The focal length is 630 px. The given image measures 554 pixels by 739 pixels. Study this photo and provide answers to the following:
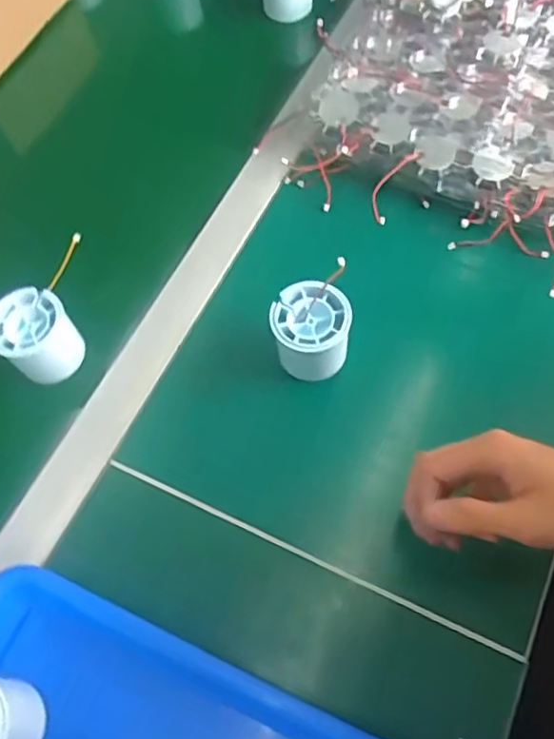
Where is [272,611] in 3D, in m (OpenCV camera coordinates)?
(-0.003, 0.152, 0.401)

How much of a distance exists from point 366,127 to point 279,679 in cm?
41.0

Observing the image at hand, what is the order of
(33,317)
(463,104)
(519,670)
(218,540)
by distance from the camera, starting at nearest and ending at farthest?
(519,670), (218,540), (33,317), (463,104)

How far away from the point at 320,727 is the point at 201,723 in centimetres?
7.3

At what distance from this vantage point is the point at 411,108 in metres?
0.518

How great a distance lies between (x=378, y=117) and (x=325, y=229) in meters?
0.102

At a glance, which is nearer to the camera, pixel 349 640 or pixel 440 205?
pixel 349 640

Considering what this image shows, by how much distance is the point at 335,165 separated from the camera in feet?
1.747

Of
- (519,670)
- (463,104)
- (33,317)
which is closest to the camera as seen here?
(519,670)

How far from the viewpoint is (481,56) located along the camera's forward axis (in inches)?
20.51

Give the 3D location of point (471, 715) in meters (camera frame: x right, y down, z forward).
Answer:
(0.113, 0.201, 0.367)

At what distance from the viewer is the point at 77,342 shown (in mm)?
481

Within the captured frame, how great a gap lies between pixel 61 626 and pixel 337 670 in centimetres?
16.9

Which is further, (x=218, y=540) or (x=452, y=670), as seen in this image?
(x=218, y=540)

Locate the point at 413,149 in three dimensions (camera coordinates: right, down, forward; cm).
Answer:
(10.9, -17.6, 50.2)

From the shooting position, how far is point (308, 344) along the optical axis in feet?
1.406

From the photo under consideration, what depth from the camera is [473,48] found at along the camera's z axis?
53.6 centimetres

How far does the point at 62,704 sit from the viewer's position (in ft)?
1.260

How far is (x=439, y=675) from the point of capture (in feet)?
1.244

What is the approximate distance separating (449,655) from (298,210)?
1.180 ft

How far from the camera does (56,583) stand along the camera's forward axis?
0.392 m

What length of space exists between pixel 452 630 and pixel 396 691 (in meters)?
0.050

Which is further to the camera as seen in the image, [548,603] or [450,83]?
[450,83]
